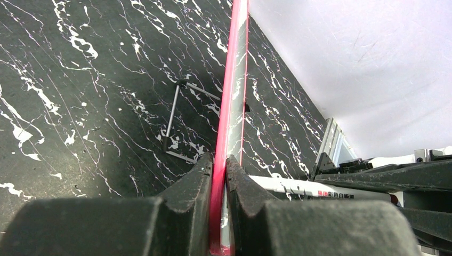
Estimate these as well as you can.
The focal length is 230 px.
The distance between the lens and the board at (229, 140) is 138 millimeters.
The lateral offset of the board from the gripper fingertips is 7 millimeters right.
